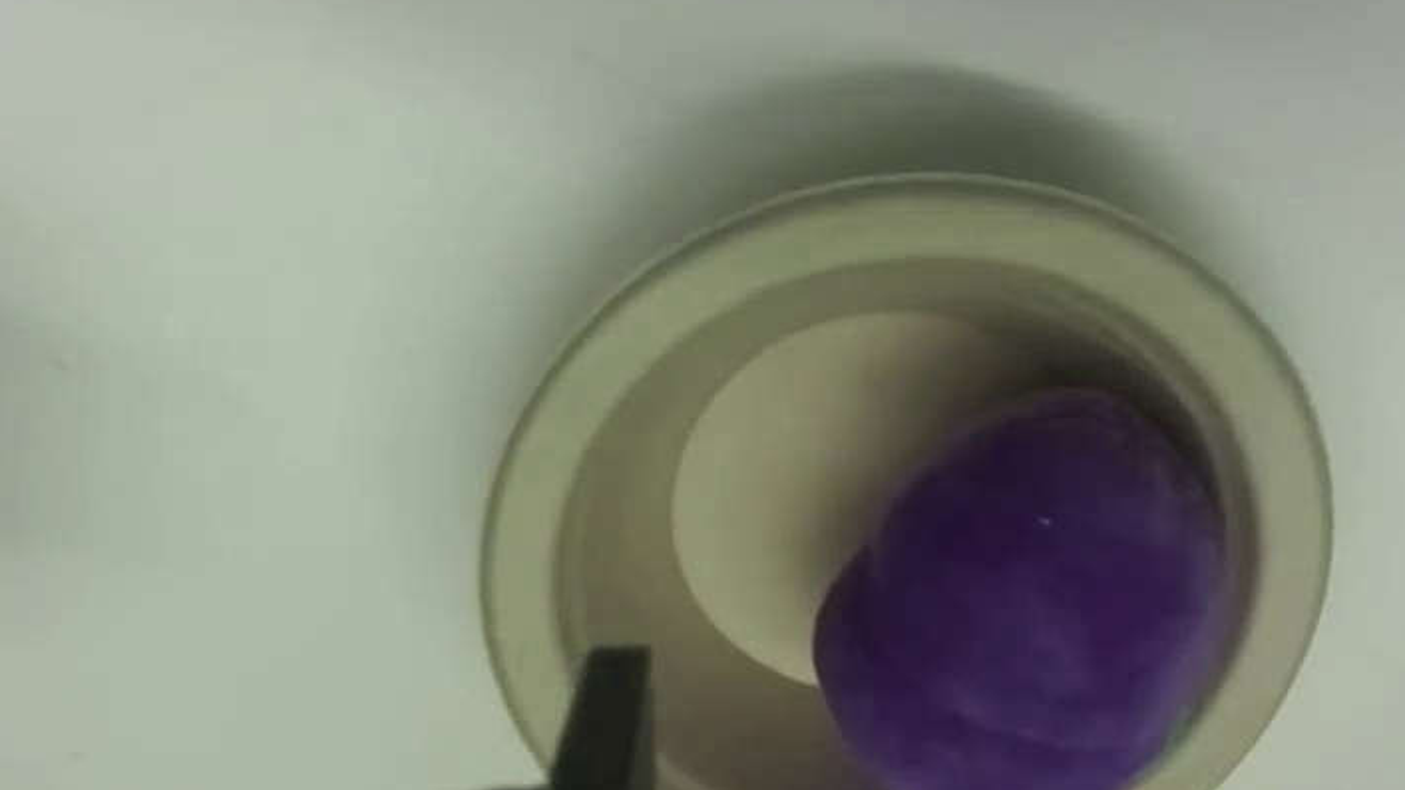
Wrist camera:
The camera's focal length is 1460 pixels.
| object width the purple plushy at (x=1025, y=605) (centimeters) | 8.1 |
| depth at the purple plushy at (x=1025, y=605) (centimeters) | 24.9 |
